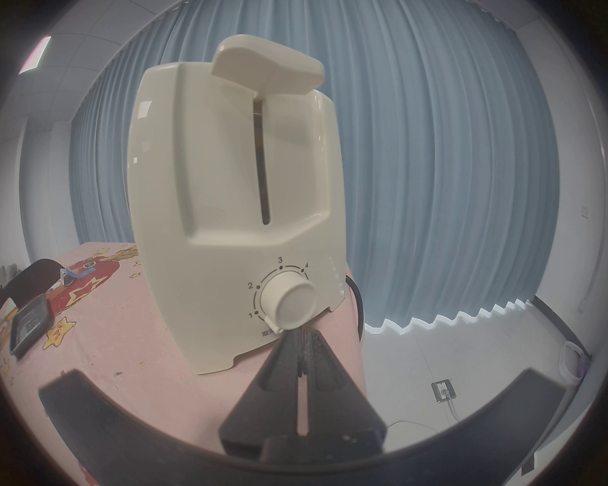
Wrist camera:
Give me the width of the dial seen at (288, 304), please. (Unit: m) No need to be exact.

About 0.03 meters across.

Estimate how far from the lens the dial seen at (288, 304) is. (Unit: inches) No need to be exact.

Looks like 3 inches.

